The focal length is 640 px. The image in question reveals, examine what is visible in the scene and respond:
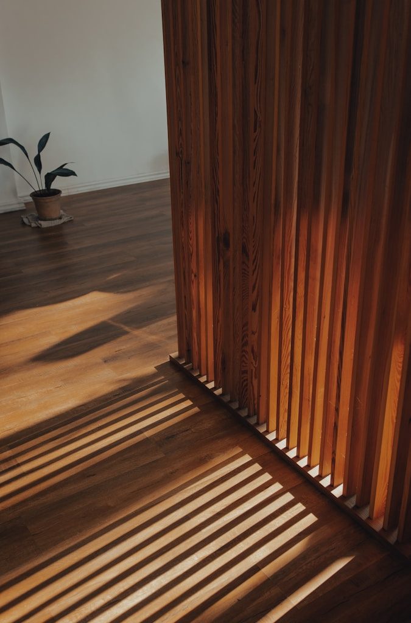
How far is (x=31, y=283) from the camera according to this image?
3912mm

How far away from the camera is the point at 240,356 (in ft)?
7.85

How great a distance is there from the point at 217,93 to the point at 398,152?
2.65ft

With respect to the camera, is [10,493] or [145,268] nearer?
[10,493]

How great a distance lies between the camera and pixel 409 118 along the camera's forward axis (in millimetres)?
1455

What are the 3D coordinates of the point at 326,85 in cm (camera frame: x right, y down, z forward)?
(31, -58, 166)

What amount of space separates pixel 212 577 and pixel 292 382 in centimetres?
67

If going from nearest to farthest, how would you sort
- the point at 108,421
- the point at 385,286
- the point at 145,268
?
the point at 385,286 < the point at 108,421 < the point at 145,268

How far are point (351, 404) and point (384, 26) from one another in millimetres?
1012

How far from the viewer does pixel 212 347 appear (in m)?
2.64

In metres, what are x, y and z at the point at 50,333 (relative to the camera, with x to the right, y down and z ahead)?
(-0.79, 0.11, 3.27)

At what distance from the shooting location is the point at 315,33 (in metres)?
1.63

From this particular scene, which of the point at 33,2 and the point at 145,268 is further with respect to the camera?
the point at 33,2

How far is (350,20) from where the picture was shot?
4.96 feet

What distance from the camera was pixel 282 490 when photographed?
211 centimetres

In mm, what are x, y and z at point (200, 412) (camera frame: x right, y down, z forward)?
(-22, 400, 2533)

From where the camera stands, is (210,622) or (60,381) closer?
(210,622)

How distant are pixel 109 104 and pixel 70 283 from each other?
8.76 feet

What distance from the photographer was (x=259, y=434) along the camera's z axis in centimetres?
235

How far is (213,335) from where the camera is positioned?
2568 millimetres

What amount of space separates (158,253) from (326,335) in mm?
2514

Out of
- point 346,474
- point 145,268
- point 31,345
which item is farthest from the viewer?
point 145,268

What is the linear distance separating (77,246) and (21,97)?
5.76ft
